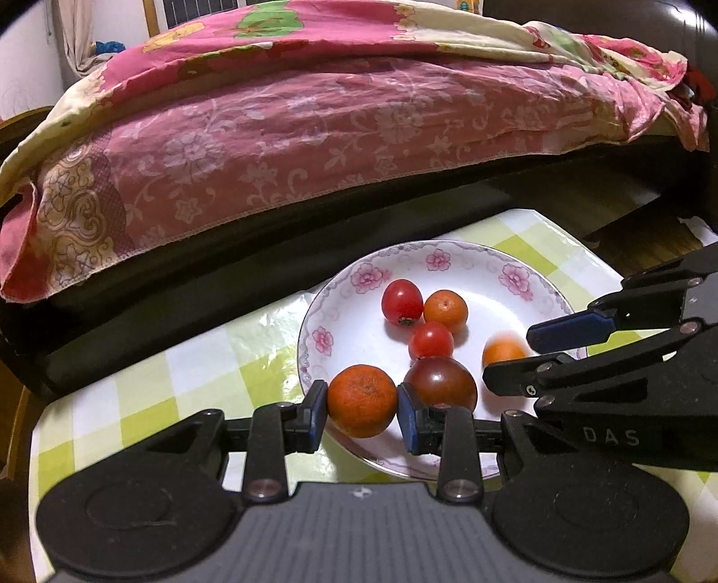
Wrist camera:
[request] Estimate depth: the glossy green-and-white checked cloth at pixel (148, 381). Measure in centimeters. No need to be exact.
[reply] 22 cm
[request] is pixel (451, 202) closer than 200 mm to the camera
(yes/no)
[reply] no
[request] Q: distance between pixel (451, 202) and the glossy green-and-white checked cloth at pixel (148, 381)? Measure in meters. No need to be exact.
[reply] 0.31 m
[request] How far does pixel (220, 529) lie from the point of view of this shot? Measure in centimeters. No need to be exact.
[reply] 4 cm
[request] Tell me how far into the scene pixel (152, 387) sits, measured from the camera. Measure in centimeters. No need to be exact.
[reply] 22 cm
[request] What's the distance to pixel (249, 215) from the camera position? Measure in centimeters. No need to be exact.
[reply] 24 cm
